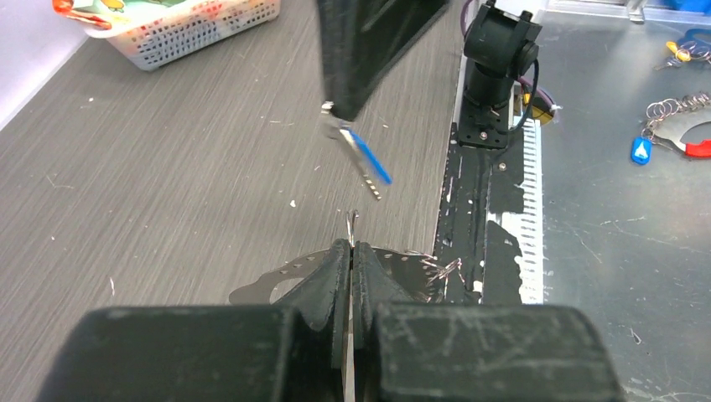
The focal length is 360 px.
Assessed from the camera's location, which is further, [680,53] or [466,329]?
[680,53]

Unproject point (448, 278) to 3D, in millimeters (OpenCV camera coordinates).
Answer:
(110, 88, 426)

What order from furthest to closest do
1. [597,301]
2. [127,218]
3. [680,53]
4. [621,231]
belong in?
[680,53]
[127,218]
[621,231]
[597,301]

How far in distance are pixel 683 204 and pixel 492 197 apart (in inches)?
9.48

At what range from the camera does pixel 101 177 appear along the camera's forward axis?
0.523 metres

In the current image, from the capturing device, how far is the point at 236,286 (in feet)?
1.414

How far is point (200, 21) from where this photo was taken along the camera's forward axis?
0.606 metres

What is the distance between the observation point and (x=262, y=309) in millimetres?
35

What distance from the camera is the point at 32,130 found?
1.891 ft

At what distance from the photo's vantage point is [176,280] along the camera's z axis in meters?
0.439

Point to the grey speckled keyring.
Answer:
[277,280]

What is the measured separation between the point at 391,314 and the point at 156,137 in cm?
61.9

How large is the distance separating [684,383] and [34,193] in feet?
2.710

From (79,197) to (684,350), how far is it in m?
0.763

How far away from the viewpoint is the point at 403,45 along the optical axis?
16.4 cm

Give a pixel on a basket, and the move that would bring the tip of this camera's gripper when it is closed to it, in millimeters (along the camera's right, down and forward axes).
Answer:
(193, 42), offset (-282, -301, 482)

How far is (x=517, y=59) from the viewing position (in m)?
0.447

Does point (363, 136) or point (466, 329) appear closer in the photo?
point (466, 329)

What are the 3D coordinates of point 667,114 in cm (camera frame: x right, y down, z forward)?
(46.3, -13.2, 53.1)
